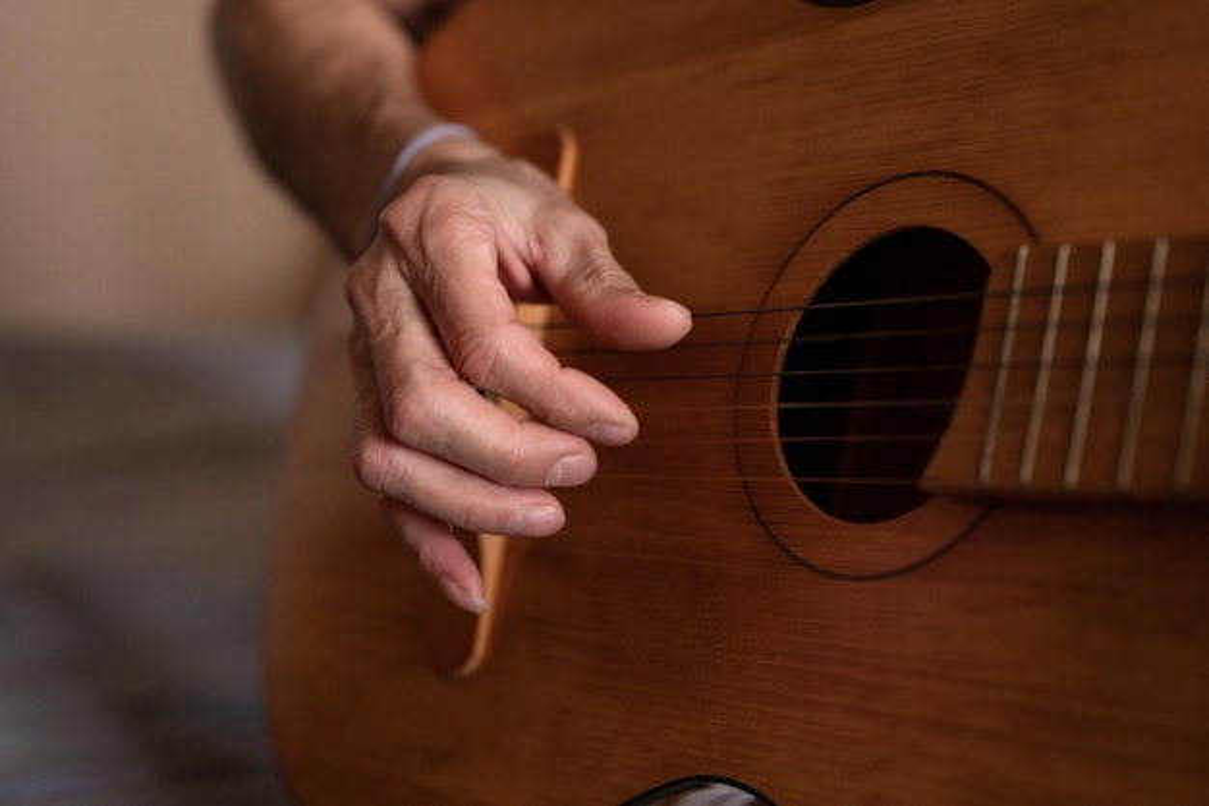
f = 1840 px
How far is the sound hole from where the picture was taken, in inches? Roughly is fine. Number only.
22

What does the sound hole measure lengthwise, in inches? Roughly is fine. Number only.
4

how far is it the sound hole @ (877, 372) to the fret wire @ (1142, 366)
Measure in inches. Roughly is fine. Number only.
5

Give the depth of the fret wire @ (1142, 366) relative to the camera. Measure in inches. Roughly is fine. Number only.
17

